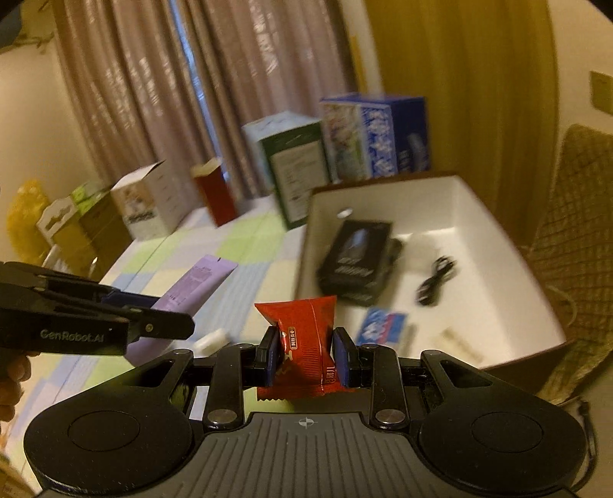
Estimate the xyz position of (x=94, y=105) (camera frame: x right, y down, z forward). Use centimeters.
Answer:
(-140.6, -106.7, 130.4)

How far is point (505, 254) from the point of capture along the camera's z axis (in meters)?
0.278

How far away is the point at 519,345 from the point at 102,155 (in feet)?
7.519

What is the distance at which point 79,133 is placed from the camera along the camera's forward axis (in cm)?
139.8

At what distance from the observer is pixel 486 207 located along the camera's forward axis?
32.5cm

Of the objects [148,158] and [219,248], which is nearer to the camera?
[219,248]

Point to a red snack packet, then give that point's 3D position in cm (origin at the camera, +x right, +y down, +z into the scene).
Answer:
[302,337], at (-0.1, 3.3, 13.1)

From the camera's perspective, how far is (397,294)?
0.395 m

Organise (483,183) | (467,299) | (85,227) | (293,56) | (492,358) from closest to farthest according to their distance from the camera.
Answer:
(492,358), (467,299), (483,183), (85,227), (293,56)

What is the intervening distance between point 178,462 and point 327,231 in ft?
1.560

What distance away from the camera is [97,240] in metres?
1.113

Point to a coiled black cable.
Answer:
(435, 279)

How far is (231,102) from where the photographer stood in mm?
1301

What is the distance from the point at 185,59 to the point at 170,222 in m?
1.064

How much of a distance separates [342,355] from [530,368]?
0.594 ft

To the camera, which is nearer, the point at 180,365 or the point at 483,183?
the point at 180,365

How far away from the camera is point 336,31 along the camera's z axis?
1.016 meters

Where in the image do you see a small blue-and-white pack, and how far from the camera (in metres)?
[381, 325], 0.324 metres

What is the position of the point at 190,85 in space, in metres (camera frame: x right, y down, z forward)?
(-0.607, -0.954, 1.212)

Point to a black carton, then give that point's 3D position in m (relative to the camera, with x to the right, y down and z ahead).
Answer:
[358, 260], at (0.070, -0.007, 0.377)

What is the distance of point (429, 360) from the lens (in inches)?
3.25
